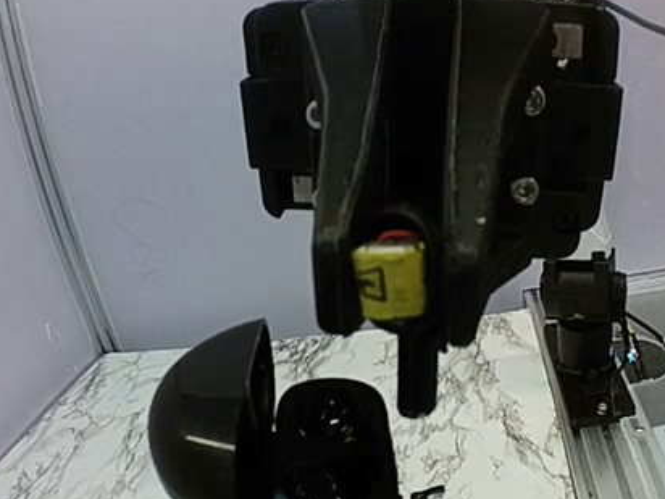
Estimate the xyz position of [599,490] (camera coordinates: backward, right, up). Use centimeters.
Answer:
(-39.6, 22.8, -20.5)

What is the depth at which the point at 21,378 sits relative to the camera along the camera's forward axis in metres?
0.735

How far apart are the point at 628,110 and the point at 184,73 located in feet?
2.046

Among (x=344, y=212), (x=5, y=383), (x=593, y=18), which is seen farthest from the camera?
(x=5, y=383)

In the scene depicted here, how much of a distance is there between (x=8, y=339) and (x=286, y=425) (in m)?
0.808

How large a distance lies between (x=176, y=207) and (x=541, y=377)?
58.1cm

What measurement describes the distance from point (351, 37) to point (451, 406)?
52.2 cm

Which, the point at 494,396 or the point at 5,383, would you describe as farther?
the point at 5,383

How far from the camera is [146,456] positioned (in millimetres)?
590

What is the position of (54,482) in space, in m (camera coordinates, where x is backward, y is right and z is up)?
(-0.562, -0.337, -0.282)

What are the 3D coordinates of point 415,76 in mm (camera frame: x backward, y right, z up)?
(-124, 20, 41)

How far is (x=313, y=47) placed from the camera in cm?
10.3

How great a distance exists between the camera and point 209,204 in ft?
2.671

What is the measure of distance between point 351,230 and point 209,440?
0.117ft

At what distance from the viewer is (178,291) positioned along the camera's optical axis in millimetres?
882

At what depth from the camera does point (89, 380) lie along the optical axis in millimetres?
809

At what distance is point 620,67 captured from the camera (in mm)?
619

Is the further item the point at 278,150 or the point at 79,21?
the point at 79,21

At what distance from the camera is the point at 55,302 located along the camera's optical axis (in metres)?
0.844

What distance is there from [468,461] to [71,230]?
2.435 ft

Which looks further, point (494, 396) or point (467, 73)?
point (494, 396)

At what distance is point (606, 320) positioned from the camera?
0.486 m

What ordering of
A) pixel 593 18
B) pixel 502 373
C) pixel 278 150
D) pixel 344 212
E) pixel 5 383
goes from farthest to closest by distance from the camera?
pixel 5 383
pixel 502 373
pixel 278 150
pixel 593 18
pixel 344 212
